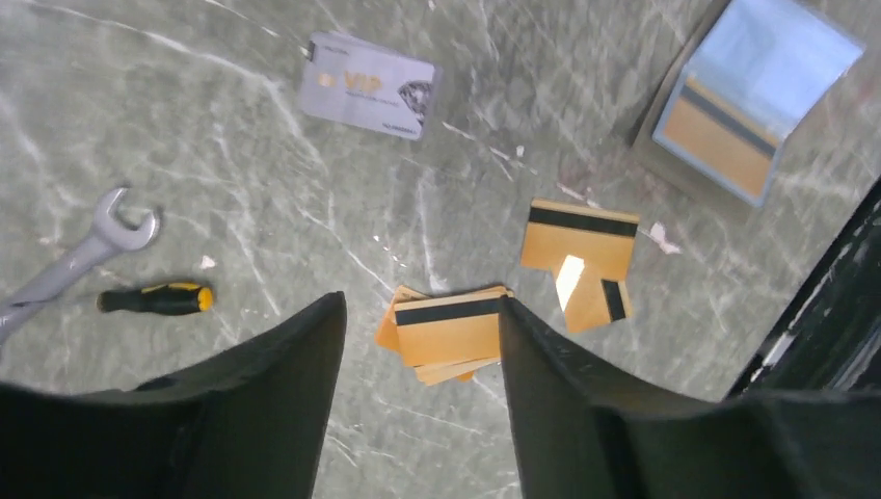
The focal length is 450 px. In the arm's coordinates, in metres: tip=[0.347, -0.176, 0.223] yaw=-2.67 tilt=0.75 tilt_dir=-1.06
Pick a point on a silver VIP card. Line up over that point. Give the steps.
Silver VIP card: at (368, 88)
Spot straight below the gripper: (441, 238)
Error right in the picture ≈ -0.054 m
Error up in the picture ≈ 0.110 m
Picture right, in the arm's axes = (cos(yaw), sin(yaw)) = (cos(-2.67), sin(-2.67)) = (-0.891, -0.454)
Picture up, in the arm's axes = (-sin(yaw), cos(yaw)) = (0.454, -0.891)
Move = error right × picture right + error up × picture up = -0.054 × (-0.891, -0.454) + 0.110 × (0.454, -0.891) = (0.098, -0.073) m
New position = tip + move = (0.347, -0.176) + (0.098, -0.073) = (0.445, -0.249) m
Distance to move = √(0.098² + (-0.073)²) = 0.122 m
Lined up before the move (within 0.02 m)? 0.122 ≥ 0.02, so no
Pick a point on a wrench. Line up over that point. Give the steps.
Wrench: at (111, 239)
Spot straight below the gripper: (441, 238)
Error right in the picture ≈ -0.256 m
Error up in the picture ≈ -0.003 m
Picture right, in the arm's axes = (cos(yaw), sin(yaw)) = (cos(-2.67), sin(-2.67)) = (-0.891, -0.454)
Picture up, in the arm's axes = (-sin(yaw), cos(yaw)) = (0.454, -0.891)
Move = error right × picture right + error up × picture up = -0.256 × (-0.891, -0.454) + (-0.003) × (0.454, -0.891) = (0.227, 0.119) m
New position = tip + move = (0.347, -0.176) + (0.227, 0.119) = (0.574, -0.057) m
Distance to move = √(0.227² + 0.119²) = 0.256 m
Lined up before the move (within 0.02 m)? 0.256 ≥ 0.02, so no
